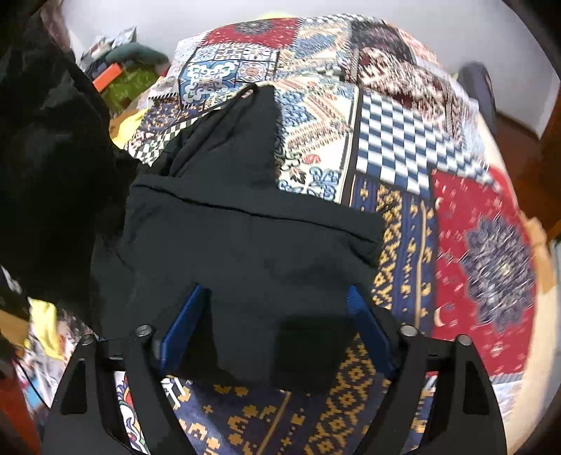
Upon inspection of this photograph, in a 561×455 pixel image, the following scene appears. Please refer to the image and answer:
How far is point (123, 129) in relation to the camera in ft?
1.295

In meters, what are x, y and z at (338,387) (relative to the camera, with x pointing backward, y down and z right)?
(-0.097, 0.091, 0.037)

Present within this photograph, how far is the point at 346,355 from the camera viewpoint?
0.343ft

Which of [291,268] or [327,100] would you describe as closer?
[291,268]

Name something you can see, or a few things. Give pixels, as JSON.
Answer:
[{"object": "patchwork bed cover", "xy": [473, 245]}, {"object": "large black garment", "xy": [245, 228]}, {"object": "dark mass", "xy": [46, 168]}]

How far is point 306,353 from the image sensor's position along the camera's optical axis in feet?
0.328

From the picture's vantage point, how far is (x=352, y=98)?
0.685ft

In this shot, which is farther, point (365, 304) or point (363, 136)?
point (363, 136)

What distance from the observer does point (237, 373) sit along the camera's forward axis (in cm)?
9.9

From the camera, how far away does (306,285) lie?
0.372 ft

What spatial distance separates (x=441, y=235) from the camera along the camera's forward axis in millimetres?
146

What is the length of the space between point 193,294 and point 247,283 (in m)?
0.034

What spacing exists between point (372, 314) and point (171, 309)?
0.271 ft

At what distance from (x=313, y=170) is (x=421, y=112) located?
0.846 feet

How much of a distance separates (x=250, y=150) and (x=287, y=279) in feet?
0.371

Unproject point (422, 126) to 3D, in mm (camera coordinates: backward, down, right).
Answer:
(-194, -128, 182)

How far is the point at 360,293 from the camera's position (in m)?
0.091

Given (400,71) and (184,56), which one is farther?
(184,56)
